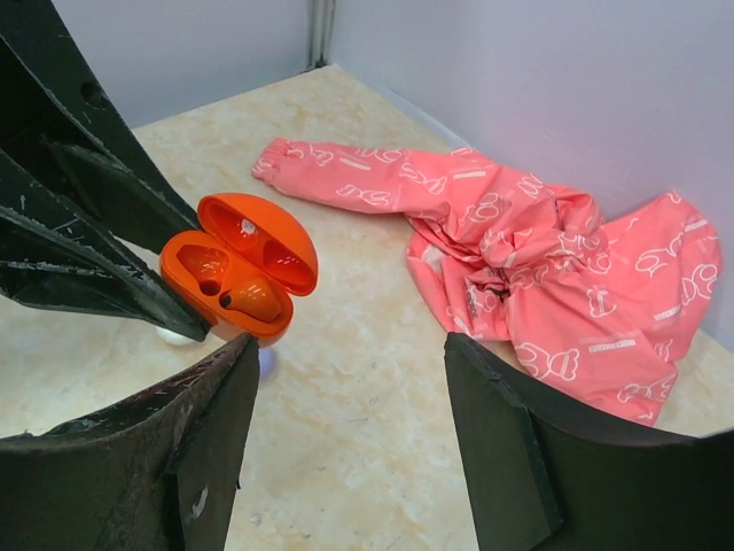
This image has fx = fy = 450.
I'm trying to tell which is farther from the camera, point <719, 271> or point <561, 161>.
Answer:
Point <561, 161>.
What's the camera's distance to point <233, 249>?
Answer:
Approximately 6.1 inches.
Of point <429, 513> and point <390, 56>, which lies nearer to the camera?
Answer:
Point <429, 513> is closer to the camera.
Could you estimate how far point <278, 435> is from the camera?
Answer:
It's roughly 16.0 inches from the lens.
